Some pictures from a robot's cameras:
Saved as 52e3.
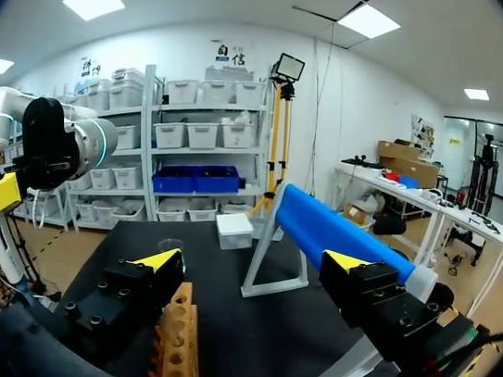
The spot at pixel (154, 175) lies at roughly 176 centimeters from the camera.
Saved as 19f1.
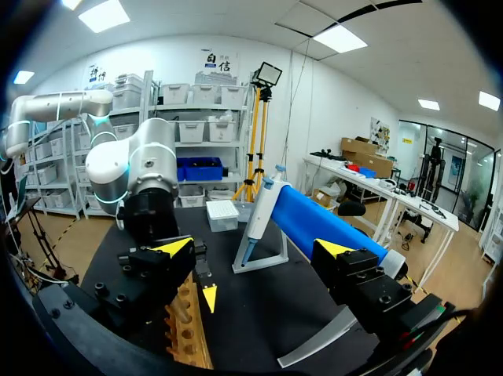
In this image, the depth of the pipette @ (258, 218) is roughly 29 centimeters.
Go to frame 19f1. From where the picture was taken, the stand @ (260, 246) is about 51 centimeters away.
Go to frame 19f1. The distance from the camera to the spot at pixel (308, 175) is 279 centimeters.
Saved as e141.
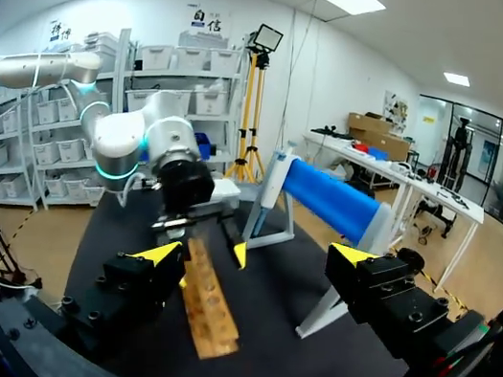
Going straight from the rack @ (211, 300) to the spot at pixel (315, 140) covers 235 centimeters.
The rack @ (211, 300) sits 28 centimeters from the camera.
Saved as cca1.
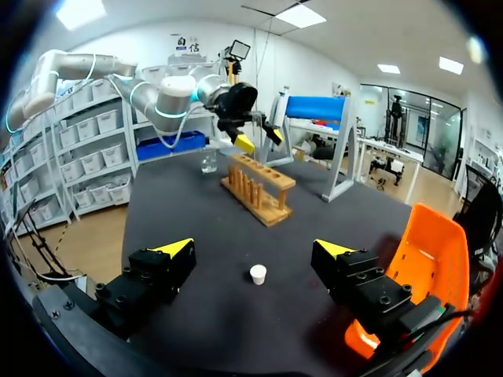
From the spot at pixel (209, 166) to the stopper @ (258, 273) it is 46 centimeters.
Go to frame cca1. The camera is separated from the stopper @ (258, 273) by 20 centimeters.
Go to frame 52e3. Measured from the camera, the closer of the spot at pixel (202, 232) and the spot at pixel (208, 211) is the spot at pixel (202, 232).
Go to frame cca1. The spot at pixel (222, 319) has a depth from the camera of 15 centimeters.
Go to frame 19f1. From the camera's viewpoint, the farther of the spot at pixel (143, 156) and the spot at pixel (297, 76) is the spot at pixel (297, 76).
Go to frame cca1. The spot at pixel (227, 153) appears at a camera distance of 77 centimeters.
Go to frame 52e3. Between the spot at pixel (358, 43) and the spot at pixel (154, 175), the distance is 323 centimeters.
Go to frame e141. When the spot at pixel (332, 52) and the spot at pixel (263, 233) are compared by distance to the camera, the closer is the spot at pixel (263, 233).
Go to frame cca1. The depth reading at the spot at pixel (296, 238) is 29 centimeters.
